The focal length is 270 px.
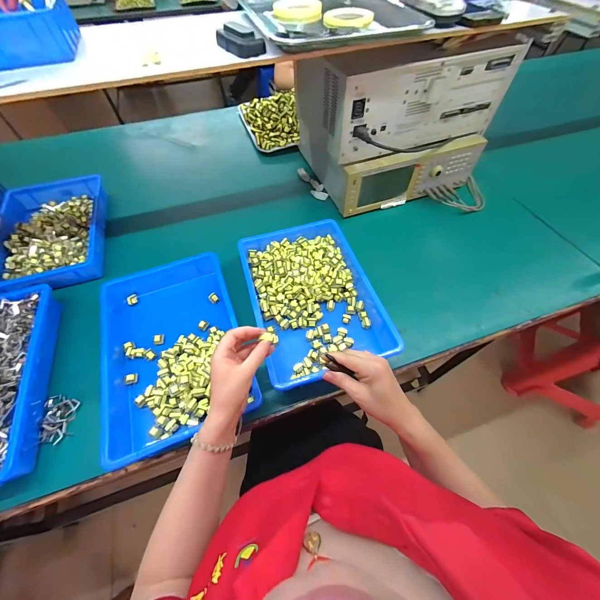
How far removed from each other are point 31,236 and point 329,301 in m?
0.743

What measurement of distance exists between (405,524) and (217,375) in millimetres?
263

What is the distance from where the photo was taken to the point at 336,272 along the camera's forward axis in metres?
0.590

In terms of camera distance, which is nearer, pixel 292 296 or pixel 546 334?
pixel 292 296

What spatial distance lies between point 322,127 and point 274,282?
40.3 centimetres

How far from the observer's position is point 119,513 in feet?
3.335

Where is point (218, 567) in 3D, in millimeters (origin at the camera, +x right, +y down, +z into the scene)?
(-71, 232, 232)

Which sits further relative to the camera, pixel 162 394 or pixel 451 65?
pixel 451 65

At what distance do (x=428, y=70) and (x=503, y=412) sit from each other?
162.4 cm

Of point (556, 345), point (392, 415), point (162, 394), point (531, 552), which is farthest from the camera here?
point (556, 345)

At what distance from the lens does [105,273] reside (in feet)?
2.308

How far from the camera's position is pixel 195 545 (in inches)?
12.03

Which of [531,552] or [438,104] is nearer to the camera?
[531,552]

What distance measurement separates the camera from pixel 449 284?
27.44 inches

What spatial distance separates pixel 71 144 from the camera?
3.287 ft

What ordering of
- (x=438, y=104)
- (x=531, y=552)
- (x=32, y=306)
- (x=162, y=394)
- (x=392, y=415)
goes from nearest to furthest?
1. (x=531, y=552)
2. (x=392, y=415)
3. (x=162, y=394)
4. (x=32, y=306)
5. (x=438, y=104)

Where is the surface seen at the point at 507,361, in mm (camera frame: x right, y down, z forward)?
(976, 289, 1256)

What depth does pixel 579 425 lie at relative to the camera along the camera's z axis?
1108 millimetres

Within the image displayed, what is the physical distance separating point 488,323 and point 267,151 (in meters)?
0.836

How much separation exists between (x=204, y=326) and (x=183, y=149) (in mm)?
802

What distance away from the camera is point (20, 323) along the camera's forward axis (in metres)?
0.525

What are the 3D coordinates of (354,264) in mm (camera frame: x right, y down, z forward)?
(121, -80, 598)

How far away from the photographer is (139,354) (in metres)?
0.521
